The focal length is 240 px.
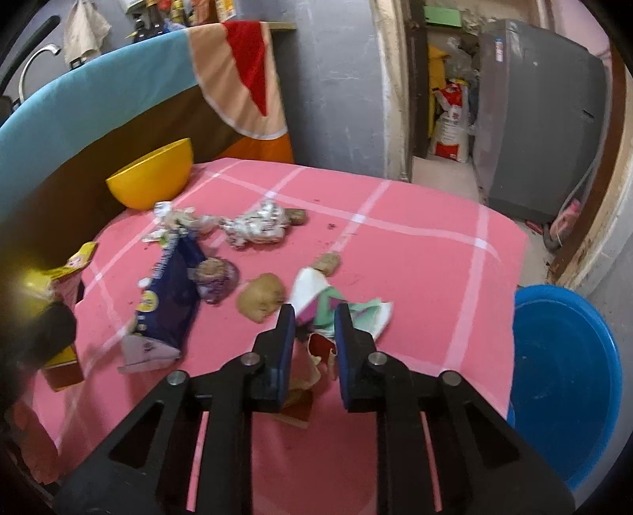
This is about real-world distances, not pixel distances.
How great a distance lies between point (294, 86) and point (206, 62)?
31.4cm

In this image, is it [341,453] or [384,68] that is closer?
[341,453]

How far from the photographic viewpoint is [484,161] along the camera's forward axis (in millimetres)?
880

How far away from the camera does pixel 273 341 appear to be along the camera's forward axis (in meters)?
0.088

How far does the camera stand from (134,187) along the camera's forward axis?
23.6 centimetres

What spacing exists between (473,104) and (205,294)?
154.6 cm

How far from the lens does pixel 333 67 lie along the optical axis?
18.53 inches

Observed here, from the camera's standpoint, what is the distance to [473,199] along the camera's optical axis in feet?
3.110

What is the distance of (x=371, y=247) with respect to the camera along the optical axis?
0.590 ft

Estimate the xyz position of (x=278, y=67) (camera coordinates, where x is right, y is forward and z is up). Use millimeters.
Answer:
(-91, 520, 502)

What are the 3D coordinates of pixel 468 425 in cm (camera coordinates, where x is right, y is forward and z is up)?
(4.2, 4.2, -4.6)

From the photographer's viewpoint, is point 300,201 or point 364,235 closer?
point 364,235

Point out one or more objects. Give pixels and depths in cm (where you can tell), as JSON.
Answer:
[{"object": "red scrap", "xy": [321, 349], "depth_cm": 11.7}, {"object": "green-and-white wrapper", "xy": [356, 313]}, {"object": "yellow bowl", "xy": [152, 180], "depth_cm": 24.5}, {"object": "crumpled silver wrapper", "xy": [257, 228], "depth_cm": 18.8}, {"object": "blue basin", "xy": [566, 380]}, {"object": "dark blue packet", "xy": [170, 301], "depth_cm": 14.0}]

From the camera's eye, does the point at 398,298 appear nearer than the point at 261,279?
Yes

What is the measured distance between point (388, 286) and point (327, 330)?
0.052 metres

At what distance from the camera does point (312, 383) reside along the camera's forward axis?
110mm

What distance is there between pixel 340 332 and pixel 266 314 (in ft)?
0.235

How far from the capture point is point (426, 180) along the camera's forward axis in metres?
1.103
